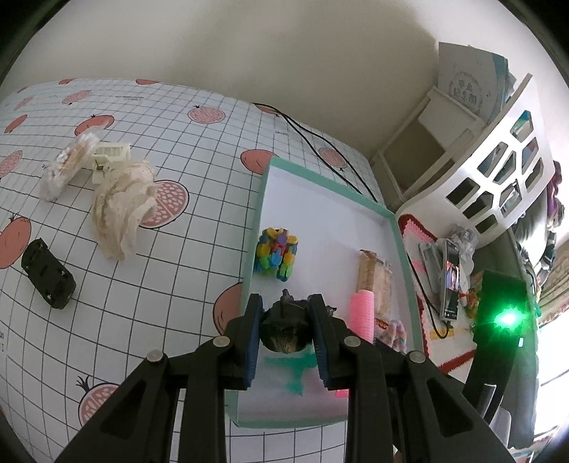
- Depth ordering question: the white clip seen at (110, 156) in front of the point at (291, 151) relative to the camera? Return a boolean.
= True
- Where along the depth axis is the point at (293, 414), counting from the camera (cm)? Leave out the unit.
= 15.0
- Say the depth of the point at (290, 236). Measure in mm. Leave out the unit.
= 204
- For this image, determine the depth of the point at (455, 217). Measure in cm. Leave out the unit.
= 38.1
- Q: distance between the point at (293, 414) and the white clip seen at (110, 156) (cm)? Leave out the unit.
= 30.5
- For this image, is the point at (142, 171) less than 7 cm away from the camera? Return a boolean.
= False
